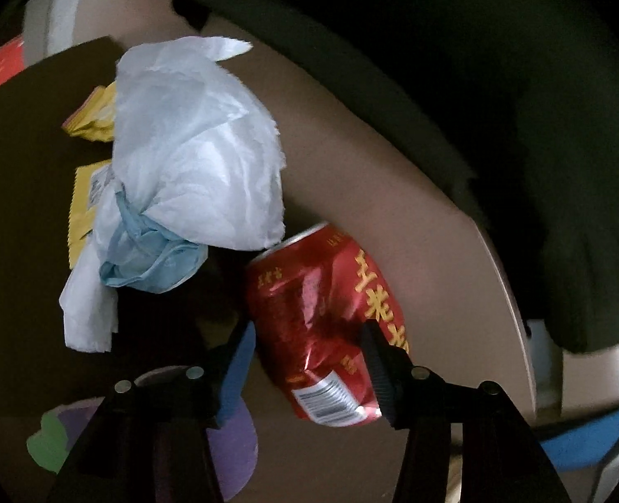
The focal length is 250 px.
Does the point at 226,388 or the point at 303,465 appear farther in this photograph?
the point at 303,465

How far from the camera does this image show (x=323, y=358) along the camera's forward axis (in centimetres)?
10.1

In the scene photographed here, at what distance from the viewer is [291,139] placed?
0.446 feet

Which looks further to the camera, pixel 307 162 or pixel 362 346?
pixel 307 162

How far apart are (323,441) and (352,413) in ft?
0.198

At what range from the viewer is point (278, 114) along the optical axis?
12.9 centimetres

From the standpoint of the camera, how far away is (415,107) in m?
0.082

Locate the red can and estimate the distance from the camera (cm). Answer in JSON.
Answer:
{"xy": [328, 309], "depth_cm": 10.4}

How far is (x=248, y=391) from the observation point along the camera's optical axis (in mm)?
124

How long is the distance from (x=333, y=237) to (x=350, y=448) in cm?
15.4

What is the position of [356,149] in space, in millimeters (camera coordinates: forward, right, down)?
(120, 24, -52)

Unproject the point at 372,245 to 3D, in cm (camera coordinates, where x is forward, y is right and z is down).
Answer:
(15.1, 3.8, -0.4)

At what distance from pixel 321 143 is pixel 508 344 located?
0.183m

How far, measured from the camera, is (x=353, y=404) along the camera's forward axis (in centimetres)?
10.2

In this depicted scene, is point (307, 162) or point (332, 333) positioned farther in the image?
point (307, 162)

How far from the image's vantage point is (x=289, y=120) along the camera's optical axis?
0.128 meters

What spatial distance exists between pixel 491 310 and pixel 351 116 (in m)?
0.140

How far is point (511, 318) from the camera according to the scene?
120 millimetres
